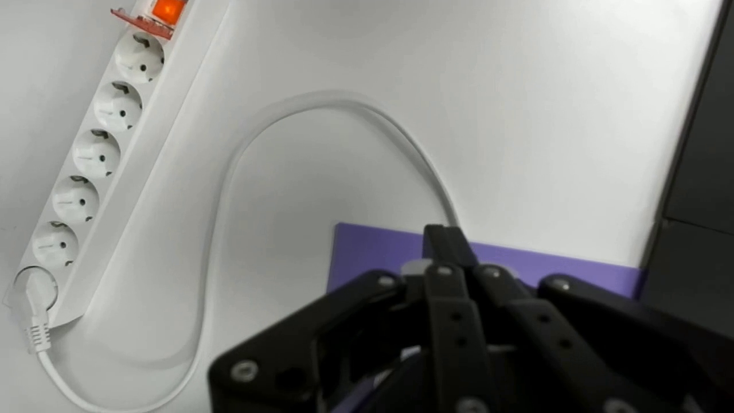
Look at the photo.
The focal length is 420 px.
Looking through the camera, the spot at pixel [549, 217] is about 35 centimeters away.
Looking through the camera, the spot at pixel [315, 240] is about 37 centimeters away.
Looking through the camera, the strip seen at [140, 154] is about 35 centimeters away.
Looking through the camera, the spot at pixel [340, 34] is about 36 centimeters away.
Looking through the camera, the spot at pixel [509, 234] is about 35 centimeters away.
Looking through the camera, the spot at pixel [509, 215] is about 35 centimeters away.
